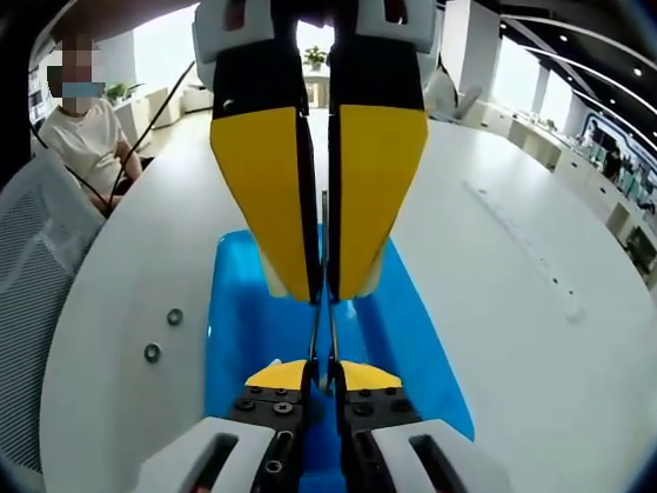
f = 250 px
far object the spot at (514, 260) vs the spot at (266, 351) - The spot at (514, 260).
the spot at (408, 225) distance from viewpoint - 27.5cm.
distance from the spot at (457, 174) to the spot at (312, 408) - 43.3cm.
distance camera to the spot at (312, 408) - 13.0cm.
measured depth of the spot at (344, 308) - 18.8cm.
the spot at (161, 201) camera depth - 28.7cm.
